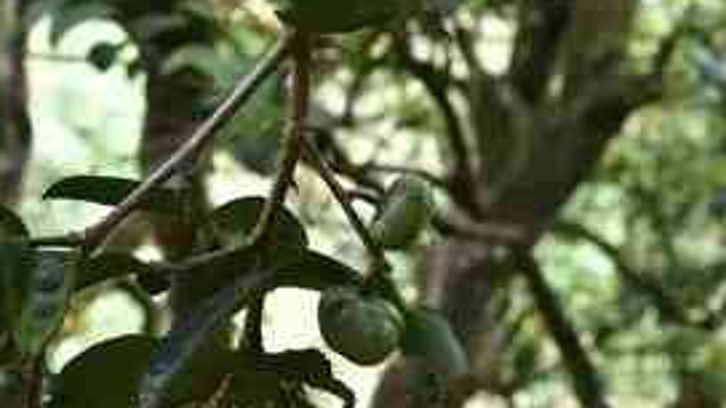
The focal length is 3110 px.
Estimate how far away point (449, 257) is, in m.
2.598
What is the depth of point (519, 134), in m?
2.630
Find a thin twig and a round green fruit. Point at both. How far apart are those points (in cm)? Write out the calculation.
Thin twig: pixel (190, 145), depth ~ 111.8 cm
Round green fruit: pixel (358, 326), depth ~ 111.1 cm
Offset in the image plane ~ 8.9 cm
Depth offset = 111.8 - 111.1 = 0.7 cm
Distance = sqrt(offset in the image plane**2 + depth offset**2) = sqrt(8.9**2 + 0.7**2) = 8.9 cm
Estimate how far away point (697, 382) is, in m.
2.844
